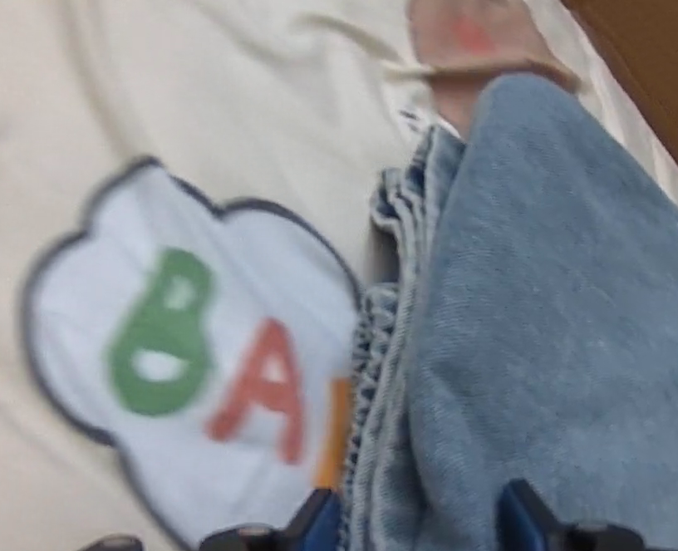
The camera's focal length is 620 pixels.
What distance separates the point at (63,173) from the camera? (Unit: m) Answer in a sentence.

The camera is 0.160 m from the point at (63,173).

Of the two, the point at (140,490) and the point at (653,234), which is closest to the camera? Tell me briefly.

The point at (140,490), I think.

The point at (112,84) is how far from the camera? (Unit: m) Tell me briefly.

0.180 m, roughly.

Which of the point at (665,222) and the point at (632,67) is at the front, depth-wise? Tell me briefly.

Should be the point at (665,222).

